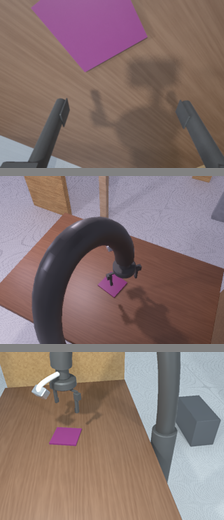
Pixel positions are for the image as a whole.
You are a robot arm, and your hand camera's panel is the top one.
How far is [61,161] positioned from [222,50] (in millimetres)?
2185

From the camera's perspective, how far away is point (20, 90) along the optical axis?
229 mm

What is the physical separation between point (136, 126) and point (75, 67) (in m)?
0.166

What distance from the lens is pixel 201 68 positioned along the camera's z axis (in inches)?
8.47

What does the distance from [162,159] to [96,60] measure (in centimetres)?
31.7

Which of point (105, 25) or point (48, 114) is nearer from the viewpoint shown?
point (105, 25)

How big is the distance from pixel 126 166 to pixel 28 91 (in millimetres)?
304

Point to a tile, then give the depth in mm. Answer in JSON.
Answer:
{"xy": [91, 27], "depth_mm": 171}

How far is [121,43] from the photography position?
183mm

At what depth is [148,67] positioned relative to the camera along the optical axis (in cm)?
21.2

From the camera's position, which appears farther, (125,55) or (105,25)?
(125,55)

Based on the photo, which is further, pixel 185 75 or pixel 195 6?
pixel 185 75

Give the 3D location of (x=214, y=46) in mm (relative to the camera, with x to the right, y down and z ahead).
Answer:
(136, -49, 197)

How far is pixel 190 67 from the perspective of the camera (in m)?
0.214

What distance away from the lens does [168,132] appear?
0.303m

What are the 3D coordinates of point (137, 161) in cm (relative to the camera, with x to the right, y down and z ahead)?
(6.5, 19.2, 36.9)

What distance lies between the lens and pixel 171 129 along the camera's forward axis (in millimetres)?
298

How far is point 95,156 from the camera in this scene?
0.350 m
